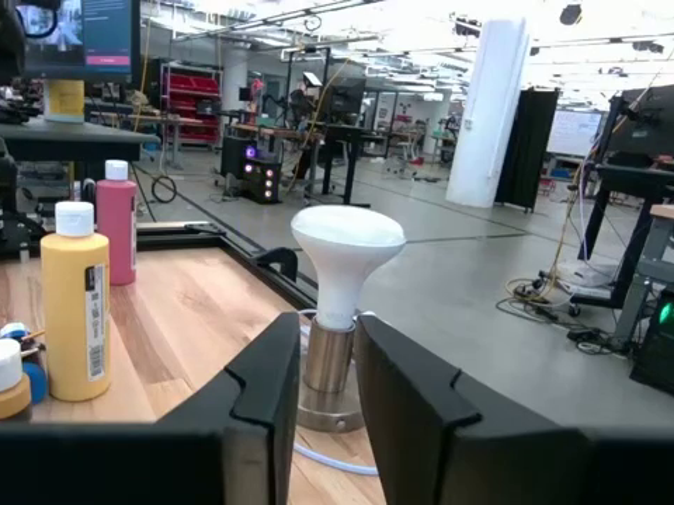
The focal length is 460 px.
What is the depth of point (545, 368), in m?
2.38
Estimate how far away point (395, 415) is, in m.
0.08
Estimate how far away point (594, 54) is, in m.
5.46
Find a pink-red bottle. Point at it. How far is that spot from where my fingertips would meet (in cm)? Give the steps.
Where the fingertips would meet: pixel (328, 331), depth ≈ 10.9 cm
Pink-red bottle: pixel (114, 208), depth ≈ 58.1 cm
Ahead = object depth - fingertip depth = 58.1 - 10.9 = 47.2 cm
Right of the fingertips ≈ -22.8 cm
Down from the fingertips ≈ -7.7 cm
Straight-line distance = √(ahead² + right² + down²) = √(47.2² + (-22.8)² + (-7.7)²) = 53.0 cm
